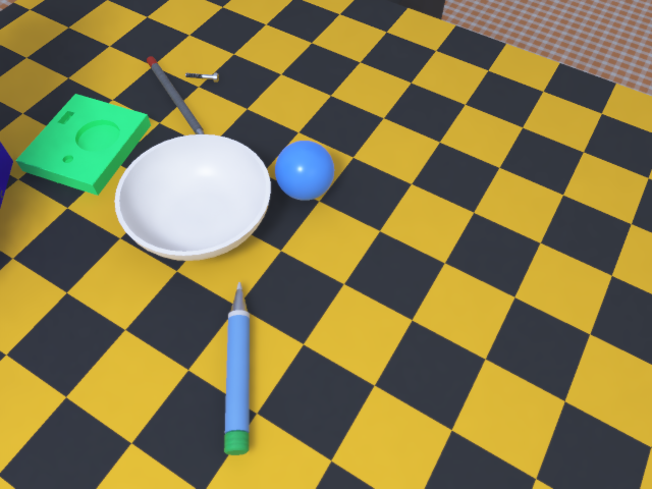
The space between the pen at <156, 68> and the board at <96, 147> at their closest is 2.6cm.
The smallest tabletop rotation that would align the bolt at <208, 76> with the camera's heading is 85°.
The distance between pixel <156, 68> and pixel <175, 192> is 13.8cm.
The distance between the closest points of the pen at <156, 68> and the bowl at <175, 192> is 2.6cm.
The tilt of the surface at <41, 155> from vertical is 90°.
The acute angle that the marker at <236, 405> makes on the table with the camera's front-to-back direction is 5°.
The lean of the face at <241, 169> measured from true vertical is 36°.
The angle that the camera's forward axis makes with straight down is 33°.
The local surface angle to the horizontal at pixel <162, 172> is 51°.
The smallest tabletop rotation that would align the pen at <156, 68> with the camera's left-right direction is 58°.
